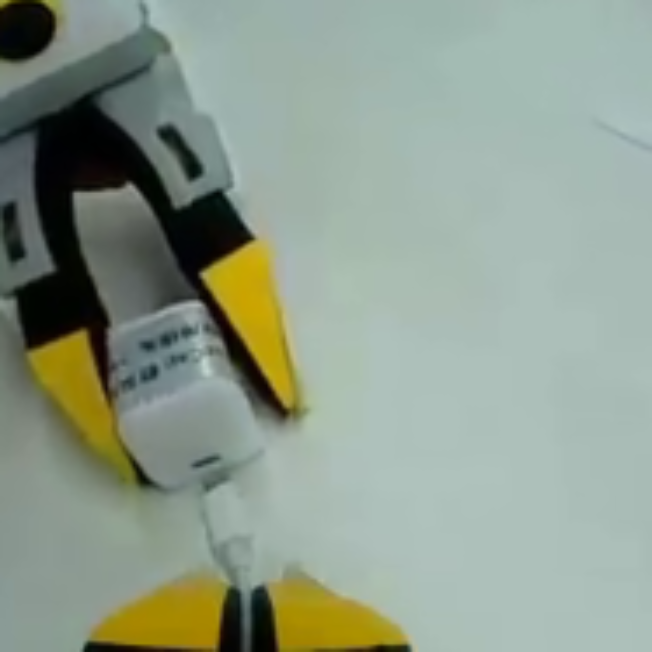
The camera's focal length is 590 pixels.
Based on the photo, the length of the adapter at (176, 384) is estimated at 4.7 centimetres.
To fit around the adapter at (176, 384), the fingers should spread 3.3 centimetres.
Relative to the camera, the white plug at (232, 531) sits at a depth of 13.6 centimetres.
